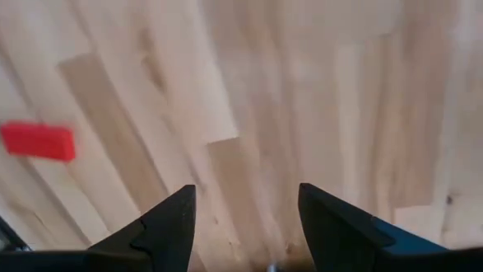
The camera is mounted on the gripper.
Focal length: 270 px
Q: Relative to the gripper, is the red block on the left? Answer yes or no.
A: yes
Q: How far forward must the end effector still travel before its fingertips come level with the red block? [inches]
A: 5.5 in
